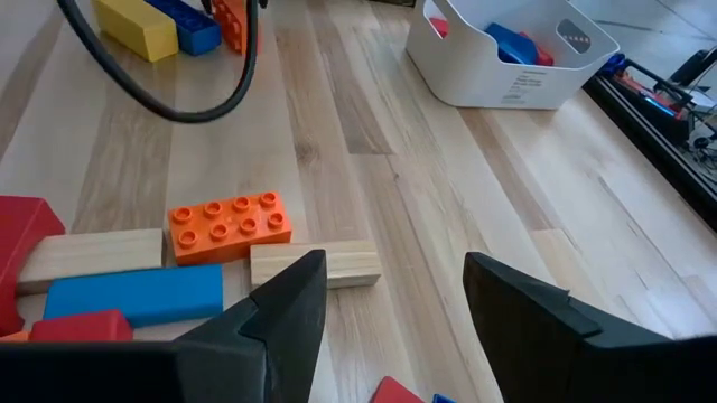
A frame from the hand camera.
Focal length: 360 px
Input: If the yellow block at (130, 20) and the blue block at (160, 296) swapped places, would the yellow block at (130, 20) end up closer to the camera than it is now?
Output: Yes
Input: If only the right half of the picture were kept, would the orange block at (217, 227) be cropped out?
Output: Yes
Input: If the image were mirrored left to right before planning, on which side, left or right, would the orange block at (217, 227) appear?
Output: Right
